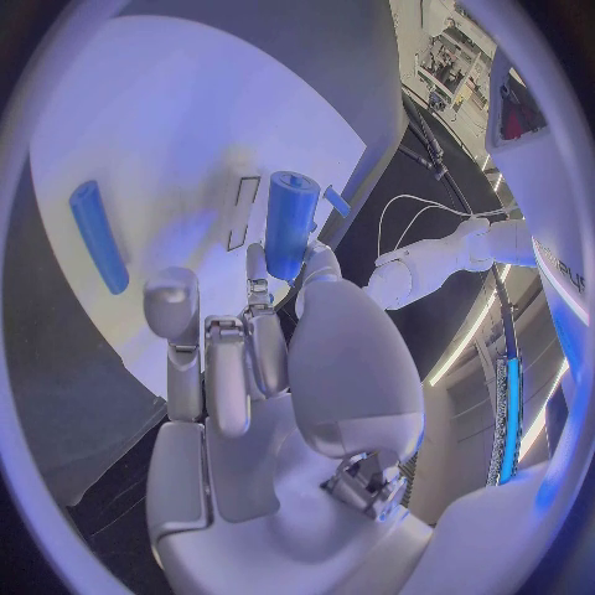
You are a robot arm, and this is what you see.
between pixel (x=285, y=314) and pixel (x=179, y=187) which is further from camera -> pixel (x=285, y=314)
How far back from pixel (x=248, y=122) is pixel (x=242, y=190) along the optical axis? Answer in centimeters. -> 2.2
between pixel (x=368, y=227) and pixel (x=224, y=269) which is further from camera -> pixel (x=368, y=227)
